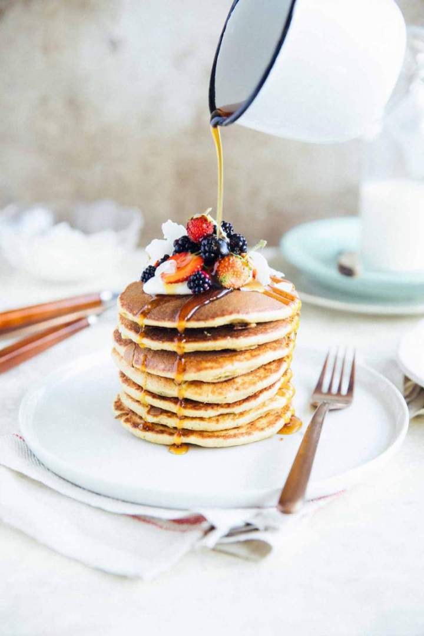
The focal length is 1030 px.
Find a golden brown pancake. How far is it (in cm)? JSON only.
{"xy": [203, 436], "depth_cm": 63.1}
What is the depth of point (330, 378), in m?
0.712
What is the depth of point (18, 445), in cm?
63.0
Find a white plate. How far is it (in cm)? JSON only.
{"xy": [204, 474], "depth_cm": 59.9}
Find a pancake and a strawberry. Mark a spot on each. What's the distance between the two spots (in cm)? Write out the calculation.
Pancake: at (204, 308), depth ≈ 62.8 cm
Strawberry: at (183, 267), depth ≈ 65.2 cm
Offset across the image ≈ 2.9 cm
Depth offset = 65.2 − 62.8 = 2.4 cm
Straight-line distance = √(offset across the image² + depth offset²) = √(2.9² + 2.4²) = 3.8 cm
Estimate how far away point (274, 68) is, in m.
0.581
